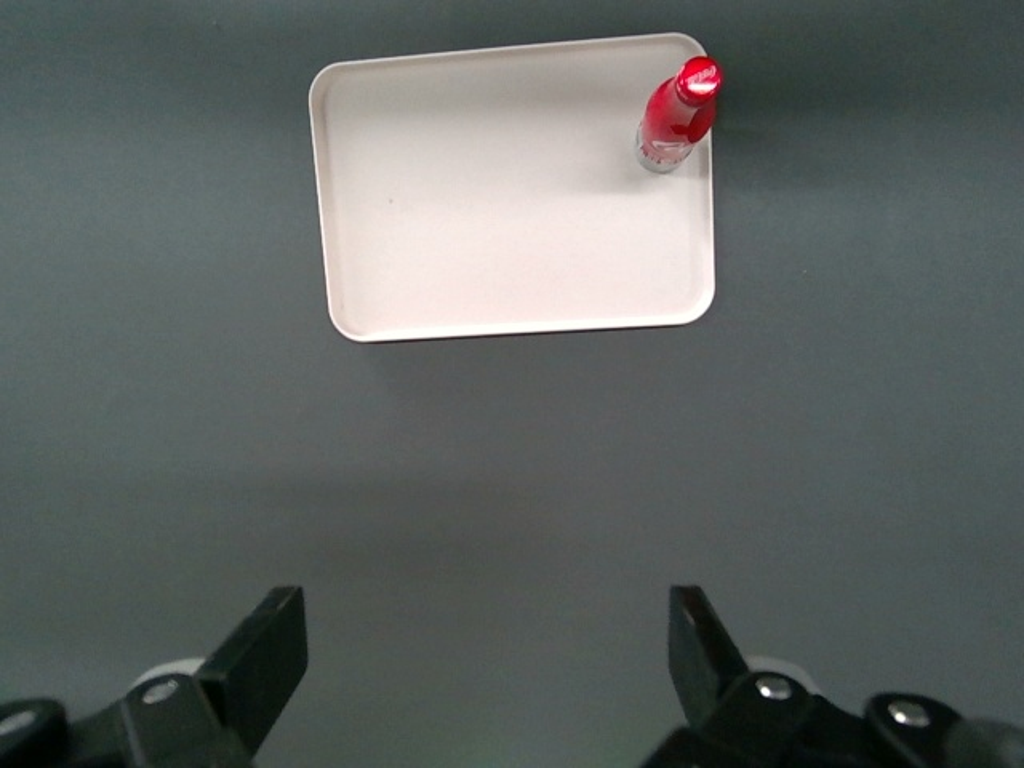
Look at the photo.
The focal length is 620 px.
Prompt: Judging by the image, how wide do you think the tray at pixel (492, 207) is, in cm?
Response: about 26.6 centimeters

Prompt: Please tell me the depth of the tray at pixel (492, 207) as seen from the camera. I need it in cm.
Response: about 59.8 centimeters

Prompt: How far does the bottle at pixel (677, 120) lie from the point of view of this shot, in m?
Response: about 0.456 meters

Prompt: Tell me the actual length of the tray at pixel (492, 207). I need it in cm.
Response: about 37.9 centimeters

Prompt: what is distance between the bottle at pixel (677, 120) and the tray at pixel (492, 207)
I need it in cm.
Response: about 20.4 centimeters

